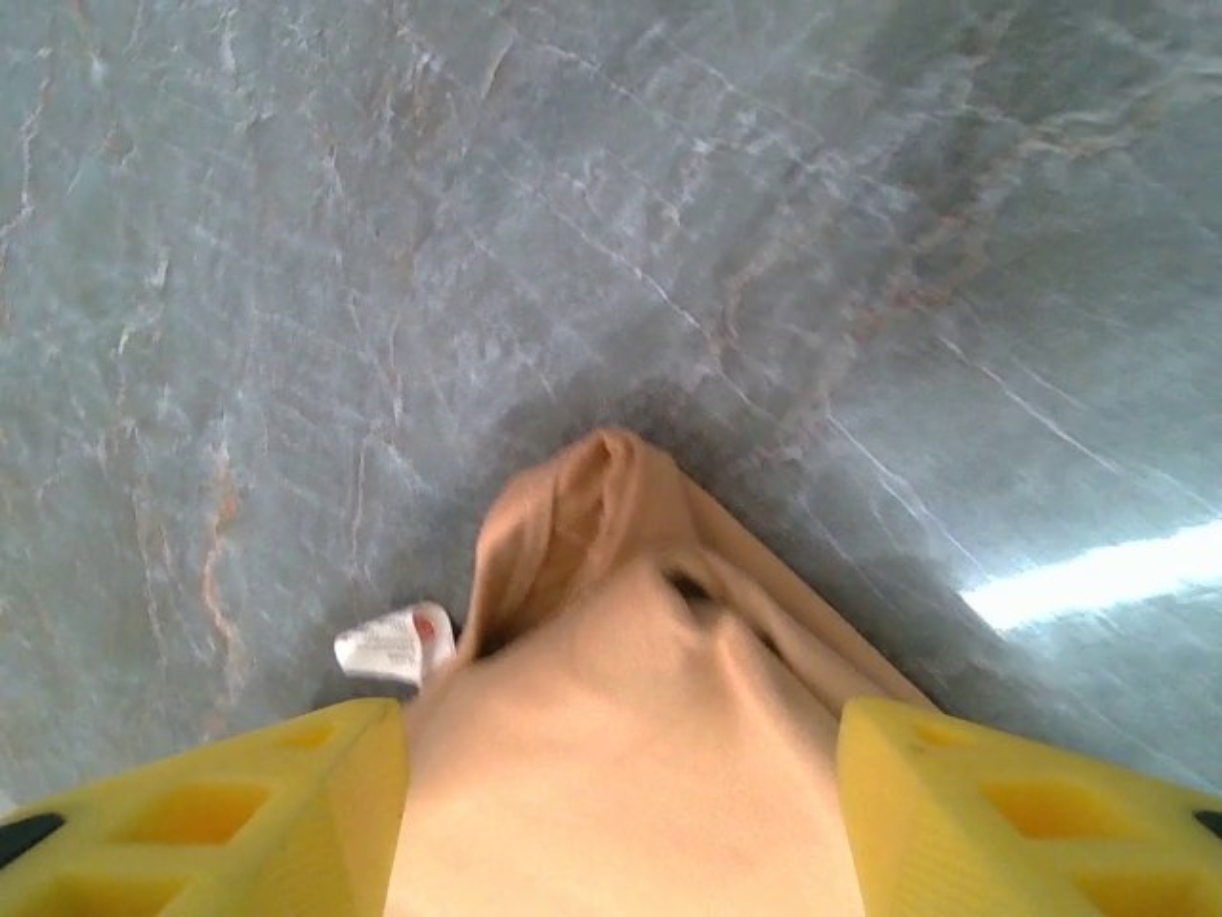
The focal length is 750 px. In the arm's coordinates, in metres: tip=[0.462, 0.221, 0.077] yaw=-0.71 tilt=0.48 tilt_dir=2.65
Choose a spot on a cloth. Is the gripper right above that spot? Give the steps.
Cloth: at (621, 744)
Where the gripper would land: (684, 628)
Error right in the image ≈ -0.007 m
Error up in the image ≈ -0.024 m
Image right, in the arm's axes = (cos(yaw), sin(yaw)) = (cos(-0.71), sin(-0.71)) = (0.758, -0.652)
Image up, in the arm's axes = (-sin(yaw), cos(yaw)) = (0.652, 0.758)
Move = error right × image right + error up × image up = -0.007 × (0.758, -0.652) + (-0.024) × (0.652, 0.758) = (-0.021, -0.014) m
New position = tip + move = (0.462, 0.221) + (-0.021, -0.014) = (0.441, 0.207) m
Length of the move = √((-0.021)² + (-0.014)²) = 0.025 m
Lined up (within 0.02 m)? 0.025 ≥ 0.02, so no
